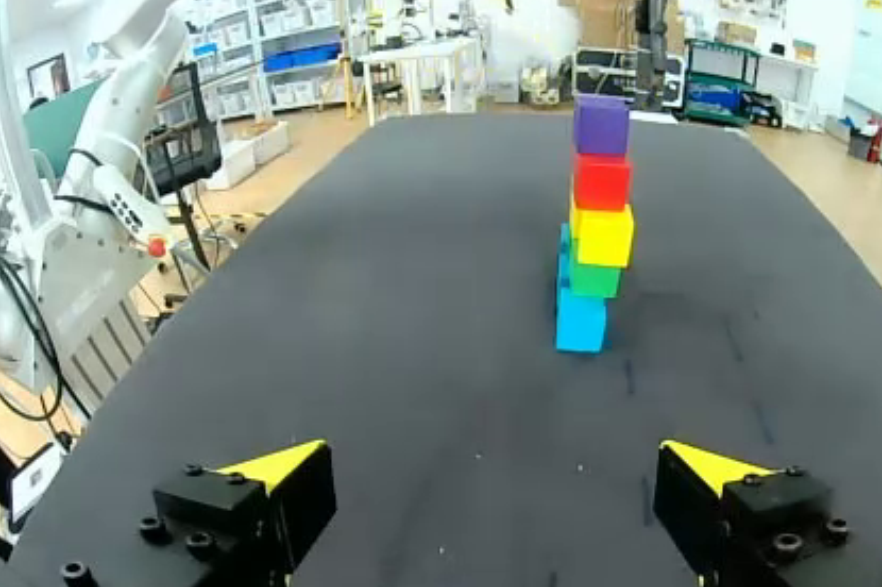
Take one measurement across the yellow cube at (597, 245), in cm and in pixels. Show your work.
Real span ≈ 3.3 cm
Edge pixels: (595, 265), (602, 210)
Span in pixels = √((602 - 595)² + (265 - 210)²) = 55 px
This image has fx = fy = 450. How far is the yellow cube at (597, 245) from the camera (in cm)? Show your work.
Depth = focal length × real span / span in pixels = 450 × 3.3 / 55 = 27.0 cm
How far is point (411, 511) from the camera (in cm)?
20.1
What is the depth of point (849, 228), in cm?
209.1
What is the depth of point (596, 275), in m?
0.271
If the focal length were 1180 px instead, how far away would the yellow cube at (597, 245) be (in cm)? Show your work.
Depth = focal length × real span / span in pixels = 1180 × 3.3 / 55 = 70.8 cm
